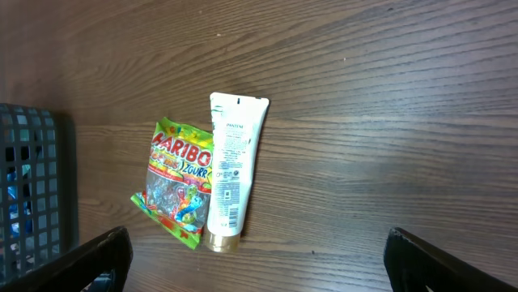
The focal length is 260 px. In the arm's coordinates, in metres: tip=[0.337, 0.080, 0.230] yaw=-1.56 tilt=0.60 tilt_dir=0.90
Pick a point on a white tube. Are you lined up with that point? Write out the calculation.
White tube: pixel (238, 110)
Spot straight below the gripper: (353, 163)
Error right in the picture: about -0.142 m
Error up in the picture: about 0.063 m
Picture right, in the arm's axes = (cos(yaw), sin(yaw)) = (cos(-1.56), sin(-1.56)) = (0.011, -1.000)
Picture up, in the arm's axes = (-sin(yaw), cos(yaw)) = (1.000, 0.011)
Move = error right * picture right + error up * picture up = -0.142 * (0.011, -1.000) + 0.063 * (1.000, 0.011) = (0.061, 0.143) m
Goal = tip + move = (0.337, 0.080) + (0.061, 0.143) = (0.398, 0.223) m
Distance to move = sqrt(0.061^2 + 0.143^2) = 0.155 m
Lined up (within 0.02 m)? 0.155 >= 0.02, so no
